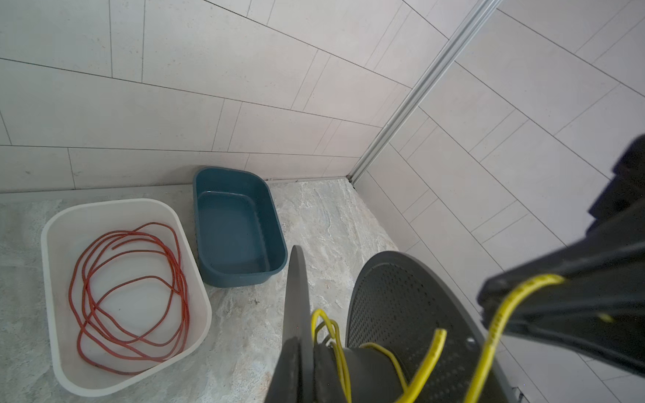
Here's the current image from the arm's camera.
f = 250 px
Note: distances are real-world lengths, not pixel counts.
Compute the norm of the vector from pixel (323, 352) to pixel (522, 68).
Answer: approx. 0.802 m
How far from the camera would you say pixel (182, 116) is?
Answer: approx. 0.439 m
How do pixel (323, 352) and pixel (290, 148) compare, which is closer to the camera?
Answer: pixel (323, 352)
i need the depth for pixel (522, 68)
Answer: approx. 0.641 m
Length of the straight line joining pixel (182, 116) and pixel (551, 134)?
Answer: approx. 0.795 m
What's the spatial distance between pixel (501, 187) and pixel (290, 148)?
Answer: approx. 0.556 m
